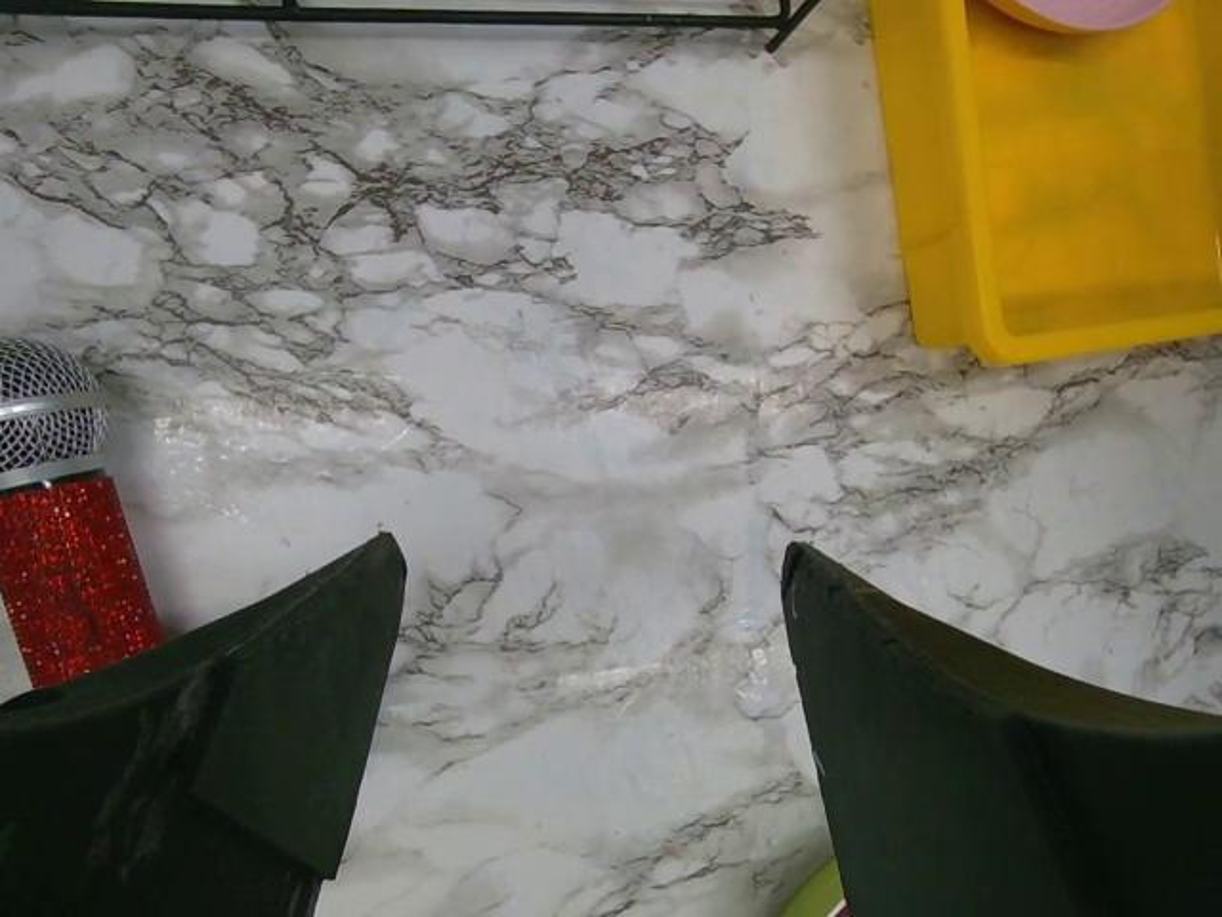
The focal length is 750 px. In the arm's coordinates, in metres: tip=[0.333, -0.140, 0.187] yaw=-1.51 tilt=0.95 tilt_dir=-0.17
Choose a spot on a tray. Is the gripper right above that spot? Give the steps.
Tray: pixel (1054, 157)
Where the gripper would land: (479, 527)
Offset right in the picture ~ 0.305 m
Offset up in the picture ~ 0.192 m
Picture right, in the arm's axes = (cos(yaw), sin(yaw)) = (cos(-1.51), sin(-1.51)) = (0.061, -0.998)
Picture up, in the arm's axes = (-sin(yaw), cos(yaw)) = (0.998, 0.061)
Move = offset right * picture right + offset up * picture up = 0.305 * (0.061, -0.998) + 0.192 * (0.998, 0.061) = (0.210, -0.293) m
Target = tip + move = (0.333, -0.140) + (0.210, -0.293) = (0.543, -0.433) m
Length of the move = sqrt(0.210**2 + (-0.293)**2) = 0.360 m
Lined up (within 0.02 m)? 0.360 >= 0.02, so no
